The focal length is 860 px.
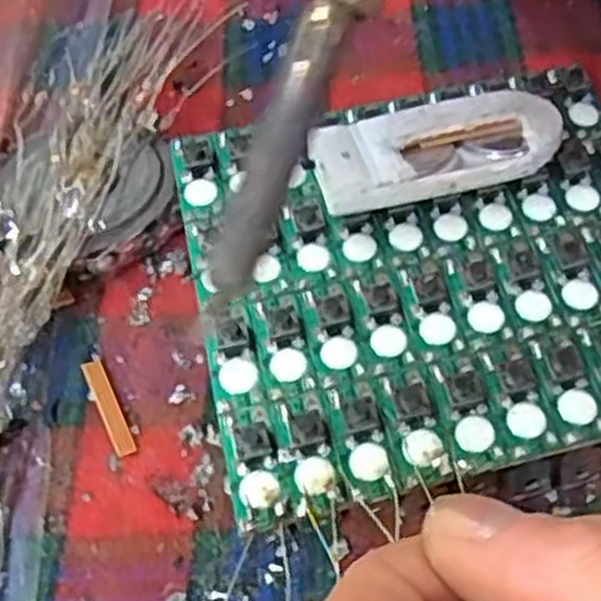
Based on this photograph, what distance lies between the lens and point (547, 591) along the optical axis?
0.10 m

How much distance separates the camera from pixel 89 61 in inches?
8.73

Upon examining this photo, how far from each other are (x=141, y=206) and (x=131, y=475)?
57mm

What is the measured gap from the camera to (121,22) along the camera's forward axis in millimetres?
233

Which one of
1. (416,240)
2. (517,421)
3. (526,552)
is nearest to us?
(526,552)

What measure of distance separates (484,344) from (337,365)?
0.090 feet

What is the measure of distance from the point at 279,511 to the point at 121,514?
0.04 meters

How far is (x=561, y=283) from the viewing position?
16.3cm

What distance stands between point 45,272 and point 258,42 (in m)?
0.09

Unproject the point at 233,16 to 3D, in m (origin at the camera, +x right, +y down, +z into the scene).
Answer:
(-0.018, -0.076, 0.232)

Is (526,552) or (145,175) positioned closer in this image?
(526,552)

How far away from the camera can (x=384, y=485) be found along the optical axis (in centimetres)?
14.5

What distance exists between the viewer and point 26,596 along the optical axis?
15.6 centimetres

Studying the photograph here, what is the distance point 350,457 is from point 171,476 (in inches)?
1.47

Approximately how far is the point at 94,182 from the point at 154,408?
52mm

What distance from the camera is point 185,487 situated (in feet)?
0.54

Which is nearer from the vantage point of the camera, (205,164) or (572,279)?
(572,279)

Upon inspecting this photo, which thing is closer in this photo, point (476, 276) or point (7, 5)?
point (476, 276)

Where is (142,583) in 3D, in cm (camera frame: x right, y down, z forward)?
(-2.8, 5.0, 15.6)

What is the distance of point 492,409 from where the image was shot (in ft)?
0.49

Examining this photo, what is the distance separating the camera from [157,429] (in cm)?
17.1

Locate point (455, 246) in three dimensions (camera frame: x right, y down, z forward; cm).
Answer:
(3.1, -1.1, 17.0)

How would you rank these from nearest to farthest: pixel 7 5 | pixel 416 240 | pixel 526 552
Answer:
1. pixel 526 552
2. pixel 416 240
3. pixel 7 5
